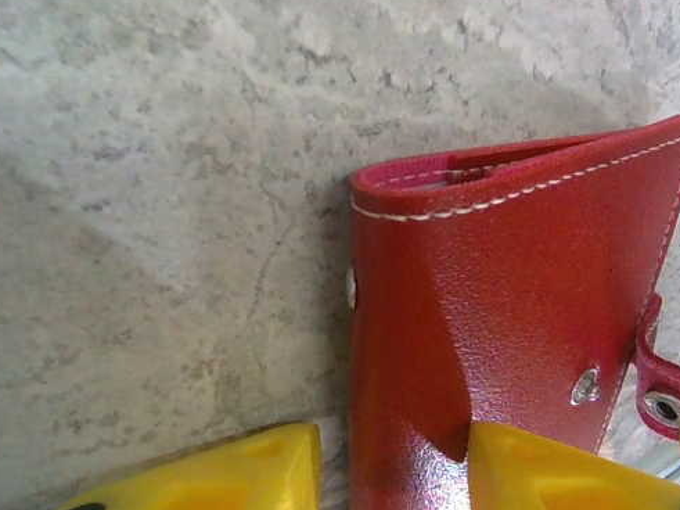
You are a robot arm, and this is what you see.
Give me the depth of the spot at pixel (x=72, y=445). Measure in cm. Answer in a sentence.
The camera is separated from the spot at pixel (x=72, y=445) by 7.3 cm.
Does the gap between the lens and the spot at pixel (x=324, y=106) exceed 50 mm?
Yes.
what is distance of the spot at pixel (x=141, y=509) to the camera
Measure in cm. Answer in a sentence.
The z-distance from the camera to the spot at pixel (x=141, y=509) is 6.6 cm.
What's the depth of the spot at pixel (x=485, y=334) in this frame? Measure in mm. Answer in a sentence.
The z-distance from the camera to the spot at pixel (x=485, y=334) is 84 mm.
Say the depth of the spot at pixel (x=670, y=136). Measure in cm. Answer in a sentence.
Along the camera's viewing axis, the spot at pixel (x=670, y=136) is 9.2 cm out.
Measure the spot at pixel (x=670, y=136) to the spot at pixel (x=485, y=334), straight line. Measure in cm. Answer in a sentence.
The distance of the spot at pixel (x=670, y=136) from the spot at pixel (x=485, y=334) is about 5.0 cm.
